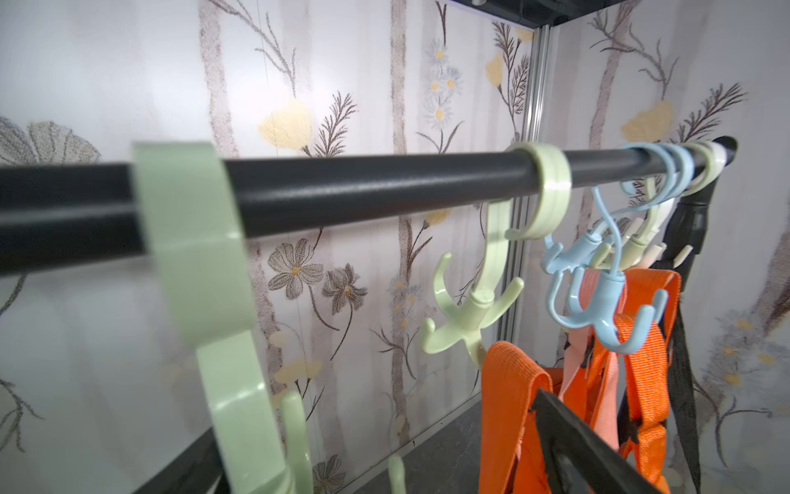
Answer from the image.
In which lateral direction, left or right, does the orange webbing strap at x=646, y=364 sit relative to the gripper? -> right
How far must the end effector move forward until its tips are level with the orange webbing strap at x=646, y=364, in millimeters? Leave out the unit. -> 73
